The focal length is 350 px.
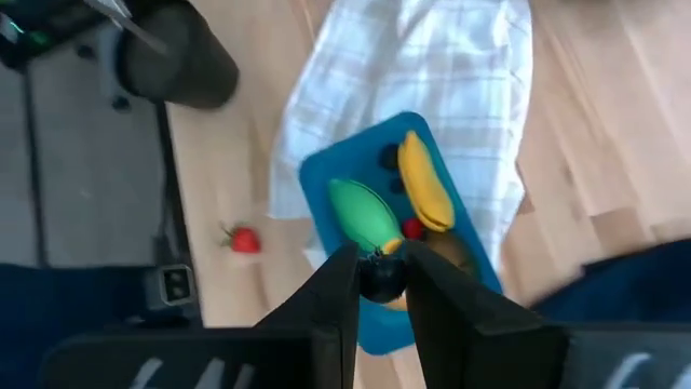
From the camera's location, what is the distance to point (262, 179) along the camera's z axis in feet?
1.43

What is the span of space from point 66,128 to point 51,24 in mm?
165

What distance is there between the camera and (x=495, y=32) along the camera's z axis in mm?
351

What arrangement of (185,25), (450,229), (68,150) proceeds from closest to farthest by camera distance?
(450,229)
(185,25)
(68,150)

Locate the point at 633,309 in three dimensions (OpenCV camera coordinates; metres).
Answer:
(0.250, 0.102, 0.310)

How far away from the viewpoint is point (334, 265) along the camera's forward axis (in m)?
0.09

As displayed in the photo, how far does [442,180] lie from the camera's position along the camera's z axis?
321 mm

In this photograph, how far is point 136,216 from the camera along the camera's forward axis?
501mm

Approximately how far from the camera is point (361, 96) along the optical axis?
40.6 centimetres

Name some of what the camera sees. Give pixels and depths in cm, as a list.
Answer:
- small dark berry (380, 278): 9.7 cm

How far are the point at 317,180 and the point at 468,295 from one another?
0.28 metres

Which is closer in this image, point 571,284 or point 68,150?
point 571,284

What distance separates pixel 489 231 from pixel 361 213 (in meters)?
0.12

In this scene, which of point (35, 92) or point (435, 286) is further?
point (35, 92)

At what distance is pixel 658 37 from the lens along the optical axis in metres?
0.34

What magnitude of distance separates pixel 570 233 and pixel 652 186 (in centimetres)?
8.3

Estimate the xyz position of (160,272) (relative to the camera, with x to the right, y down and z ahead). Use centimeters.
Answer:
(-22.0, 8.8, 39.8)

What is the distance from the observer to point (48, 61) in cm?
60.0
